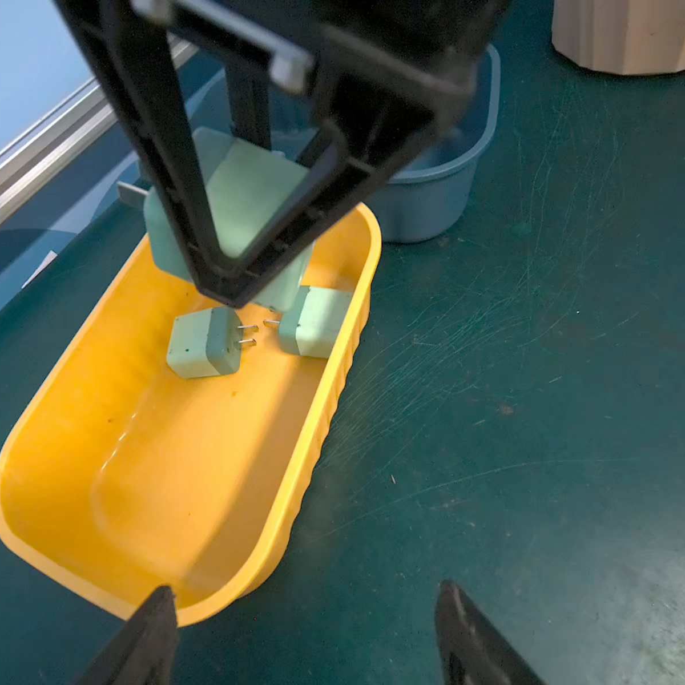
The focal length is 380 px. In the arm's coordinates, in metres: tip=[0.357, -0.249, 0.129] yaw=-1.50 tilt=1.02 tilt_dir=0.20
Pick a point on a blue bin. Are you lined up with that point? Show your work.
Blue bin: pixel (433, 196)
Where the gripper would land if lowered vertically: (355, 594)
Error right in the image ≈ 0.070 m
Error up in the image ≈ 0.207 m
Image right, in the arm's axes = (cos(yaw), sin(yaw)) = (cos(-1.50), sin(-1.50)) = (0.071, -0.997)
Image up, in the arm's axes = (-sin(yaw), cos(yaw)) = (0.997, 0.071)
Move = error right · image right + error up · image up = 0.070 · (0.071, -0.997) + 0.207 · (0.997, 0.071) = (0.211, -0.055) m
Target = tip + move = (0.357, -0.249) + (0.211, -0.055) = (0.568, -0.304) m
Length of the move = √(0.211² + (-0.055)²) = 0.218 m
Lined up (within 0.02 m)? 0.218 ≥ 0.02, so no
